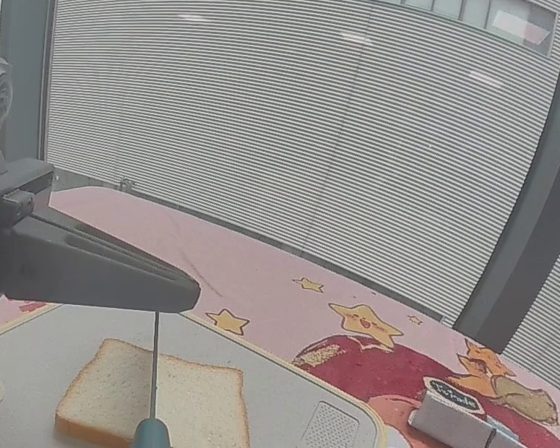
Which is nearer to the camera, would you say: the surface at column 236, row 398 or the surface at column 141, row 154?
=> The surface at column 236, row 398
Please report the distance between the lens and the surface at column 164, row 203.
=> 44.6 inches
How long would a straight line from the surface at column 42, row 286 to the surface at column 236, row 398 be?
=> 5.6 inches
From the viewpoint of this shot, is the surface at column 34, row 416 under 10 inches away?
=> Yes
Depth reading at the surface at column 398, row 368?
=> 13.8 inches
